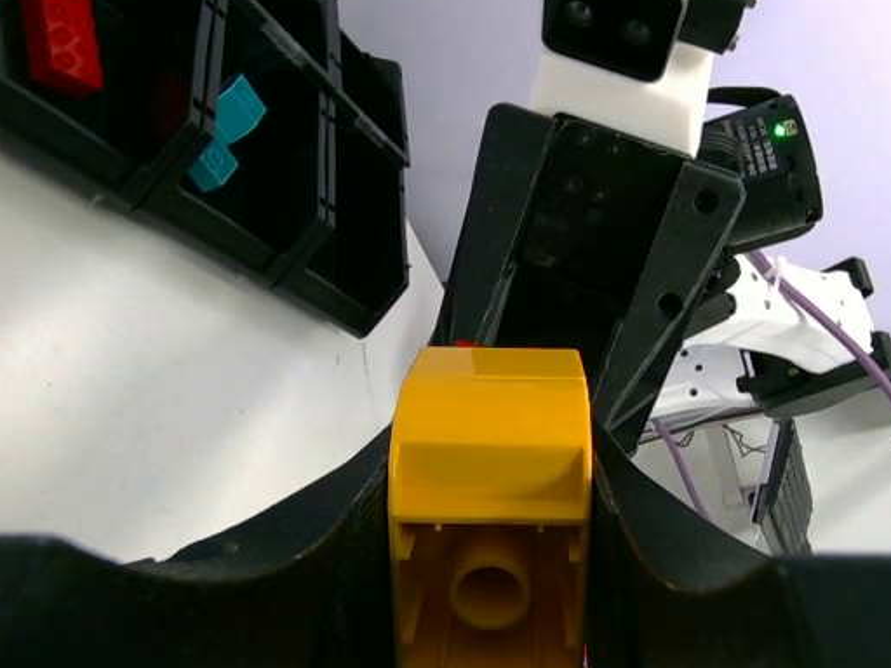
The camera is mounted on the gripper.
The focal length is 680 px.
- Trimming a strip off just one side edge, which side, left or right, would you crop to cut out the red lego at (58, 11) but keep the yellow lego brick at (489, 460)?
- left
- If the wrist rolled 180 degrees so the camera is upside down, would the red lego at (58, 11) show up to the right or left of the yellow lego brick at (489, 460)?
- right
- To bring the camera into contact with one of the red lego at (58, 11) or the yellow lego brick at (489, 460), which needs less travel?
- the yellow lego brick
- Treated as a south-up map, would the yellow lego brick at (489, 460) lie to the north of the red lego at (58, 11)?
- yes
- Working up from the photo's lower edge, would the yellow lego brick at (489, 460) be met sooner than the red lego at (58, 11)?
- yes
- If they were exactly equal in size, which would fill less of the frame: the yellow lego brick at (489, 460) or the red lego at (58, 11)?
- the red lego
